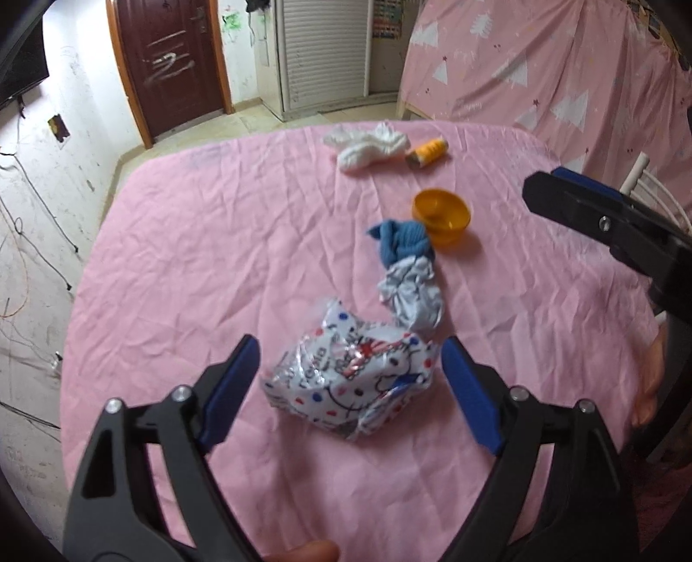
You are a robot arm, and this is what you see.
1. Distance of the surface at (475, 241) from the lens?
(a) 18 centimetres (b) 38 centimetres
a
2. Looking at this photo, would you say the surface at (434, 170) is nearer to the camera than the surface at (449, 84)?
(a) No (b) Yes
b
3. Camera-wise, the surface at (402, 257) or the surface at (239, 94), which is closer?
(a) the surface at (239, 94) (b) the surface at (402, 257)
b
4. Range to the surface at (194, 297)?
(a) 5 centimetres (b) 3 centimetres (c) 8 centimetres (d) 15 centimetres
d
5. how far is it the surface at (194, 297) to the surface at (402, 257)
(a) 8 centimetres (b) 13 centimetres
b
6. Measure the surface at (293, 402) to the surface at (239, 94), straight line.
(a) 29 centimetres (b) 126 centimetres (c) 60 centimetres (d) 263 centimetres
d
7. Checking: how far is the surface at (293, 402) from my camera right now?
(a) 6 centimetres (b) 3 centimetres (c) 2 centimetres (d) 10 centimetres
d
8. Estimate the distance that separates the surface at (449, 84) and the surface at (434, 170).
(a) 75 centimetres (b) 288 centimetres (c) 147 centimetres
c
